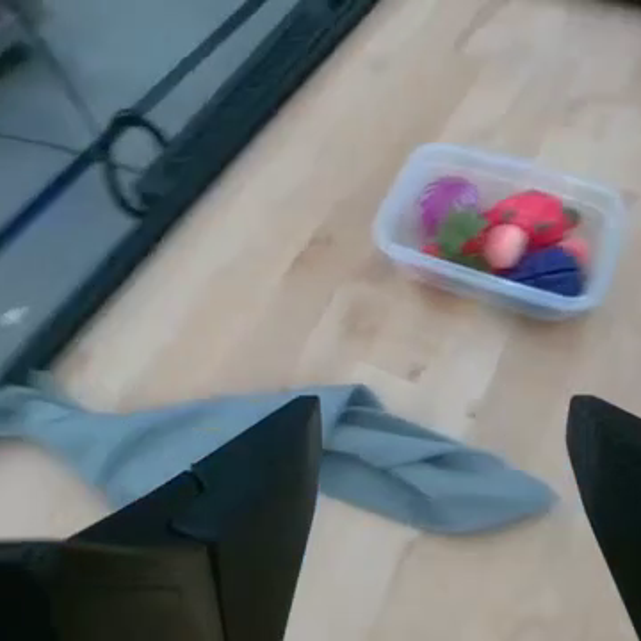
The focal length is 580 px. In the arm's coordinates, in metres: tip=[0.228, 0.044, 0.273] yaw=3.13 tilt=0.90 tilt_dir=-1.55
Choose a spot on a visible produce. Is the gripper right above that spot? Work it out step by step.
Visible produce: pixel (519, 230)
Spot straight below the gripper: (433, 598)
Error right in the image ≈ 0.071 m
Error up in the image ≈ 0.245 m
Image right, in the arm's axes = (cos(yaw), sin(yaw)) = (cos(3.13), sin(3.13)) = (-1.000, 0.012)
Image up, in the arm's axes = (-sin(yaw), cos(yaw)) = (-0.012, -1.000)
Move = error right × image right + error up × image up = 0.071 × (-1.000, 0.012) + 0.245 × (-0.012, -1.000) = (-0.074, -0.244) m
New position = tip + move = (0.228, 0.044) + (-0.074, -0.244) = (0.154, -0.200) m
Length of the move = √((-0.074)² + (-0.244)²) = 0.255 m
Lined up (within 0.02 m)? 0.255 ≥ 0.02, so no
